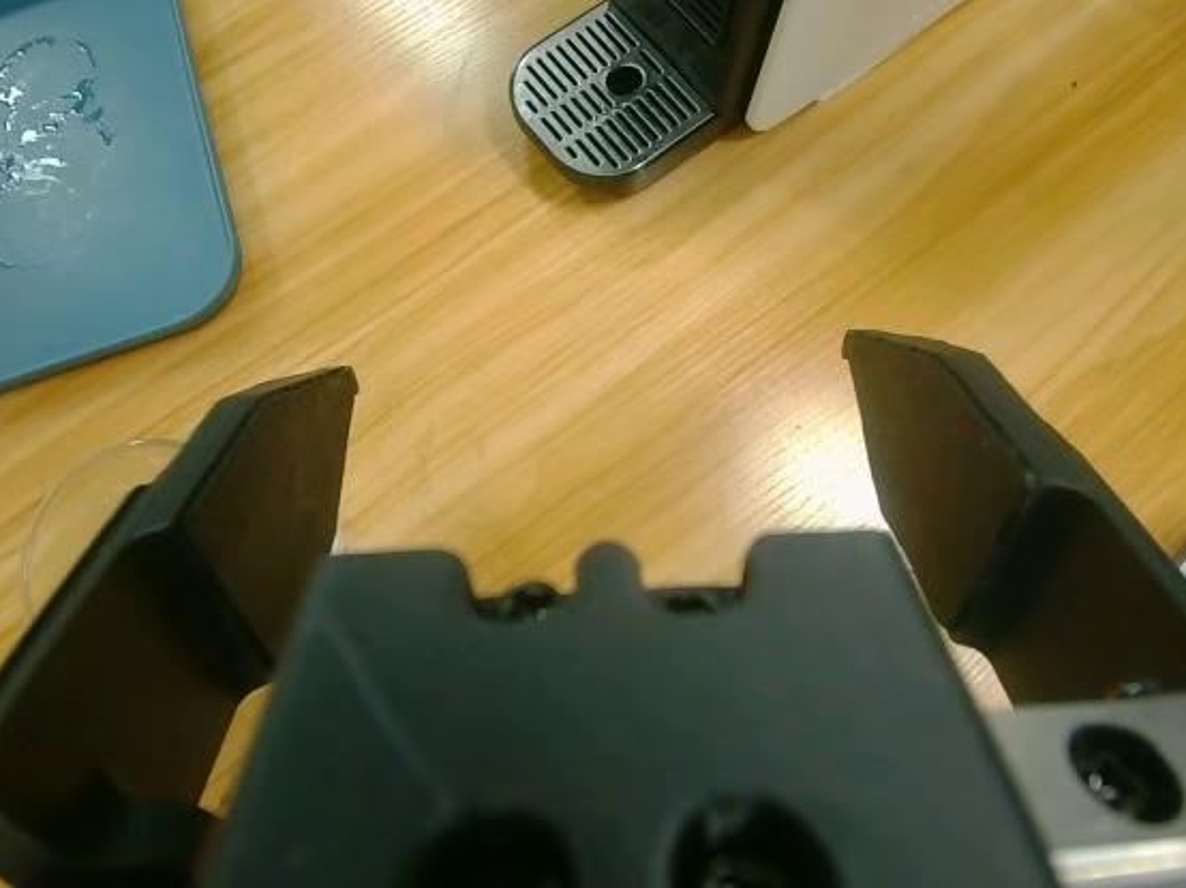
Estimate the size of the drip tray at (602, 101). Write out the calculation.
Real size ≈ 8.5 cm
Edges: (546, 41), (664, 168)
Size in the image = √((664 − 546)² + (168 − 41)²) = 173 px
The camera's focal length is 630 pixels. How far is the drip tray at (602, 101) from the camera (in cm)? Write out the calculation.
Depth = focal length × real size / size in the image = 630 × 8.5 / 173 = 31.0 cm
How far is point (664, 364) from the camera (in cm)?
29.4
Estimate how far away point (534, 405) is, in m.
0.289
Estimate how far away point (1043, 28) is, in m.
0.345
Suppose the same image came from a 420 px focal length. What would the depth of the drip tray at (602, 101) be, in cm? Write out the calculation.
Depth = focal length × real size / size in the image = 420 × 8.5 / 173 = 20.6 cm
